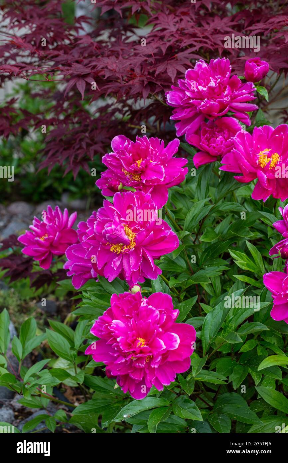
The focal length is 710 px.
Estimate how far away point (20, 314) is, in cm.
158.4
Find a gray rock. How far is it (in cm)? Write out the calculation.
Position in the image: (38, 426)
Edge pixels: (17, 425), (47, 415)
Size in the image = √((47 − 17)² + (425 − 415)²) = 32 px
Actual size ≈ 5.5 cm
Distance from the camera = focal length × actual size / size in the image = 710 × 5.5 / 32 = 122.0 cm
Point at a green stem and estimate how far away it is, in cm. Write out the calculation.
Position in the image: (54, 399)
Edge pixels: (32, 394), (76, 406)
Size in the image = √((76 − 32)² + (406 − 394)²) = 46 px
Actual size ≈ 6.9 cm
Distance from the camera = focal length × actual size / size in the image = 710 × 6.9 / 46 = 106.5 cm
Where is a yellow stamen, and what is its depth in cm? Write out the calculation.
Position in the image: (121, 245)
Edge pixels: (115, 252), (133, 232)
Size in the image = √((133 − 115)² + (252 − 232)²) = 27 px
Actual size ≈ 3.2 cm
Distance from the camera = focal length × actual size / size in the image = 710 × 3.2 / 27 = 84.1 cm
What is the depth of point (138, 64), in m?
1.099
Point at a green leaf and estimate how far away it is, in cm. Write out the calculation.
Position in the image: (215, 321)
Edge pixels: (203, 350), (240, 289)
Size in the image = √((240 − 203)² + (350 − 289)²) = 71 px
Actual size ≈ 9.2 cm
Distance from the camera = focal length × actual size / size in the image = 710 × 9.2 / 71 = 92.0 cm
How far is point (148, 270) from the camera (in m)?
0.828
